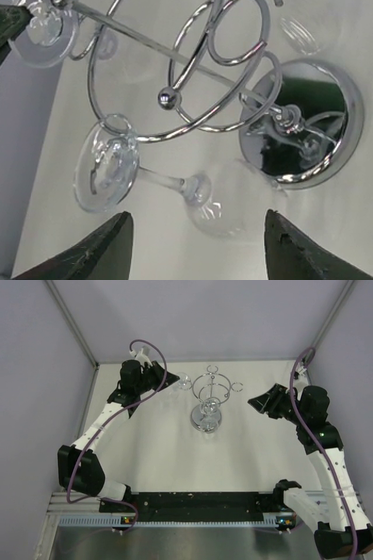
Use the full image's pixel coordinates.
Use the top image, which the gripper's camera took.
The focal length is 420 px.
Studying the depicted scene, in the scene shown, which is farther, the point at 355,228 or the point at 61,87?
the point at 61,87

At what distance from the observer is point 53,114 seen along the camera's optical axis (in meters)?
0.875

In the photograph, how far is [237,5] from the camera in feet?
1.911

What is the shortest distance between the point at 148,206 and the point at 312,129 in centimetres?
27.7

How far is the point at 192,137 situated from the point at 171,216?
112mm

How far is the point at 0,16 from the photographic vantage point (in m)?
0.353

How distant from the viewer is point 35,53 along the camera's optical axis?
1.181 feet

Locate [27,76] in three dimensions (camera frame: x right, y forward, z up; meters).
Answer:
(-0.335, 0.907, 0.134)

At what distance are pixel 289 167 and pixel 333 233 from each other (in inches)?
3.30

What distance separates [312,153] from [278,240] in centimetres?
33.0

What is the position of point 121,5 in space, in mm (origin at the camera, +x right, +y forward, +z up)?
(-118, 790, 246)

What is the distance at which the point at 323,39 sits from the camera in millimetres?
473

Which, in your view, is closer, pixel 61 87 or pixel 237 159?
pixel 237 159

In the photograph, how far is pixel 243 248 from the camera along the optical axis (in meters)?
0.478

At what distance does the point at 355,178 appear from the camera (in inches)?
16.04

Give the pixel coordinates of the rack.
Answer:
(189, 33)

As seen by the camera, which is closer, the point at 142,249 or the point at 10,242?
the point at 142,249

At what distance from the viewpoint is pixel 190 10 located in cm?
65.1
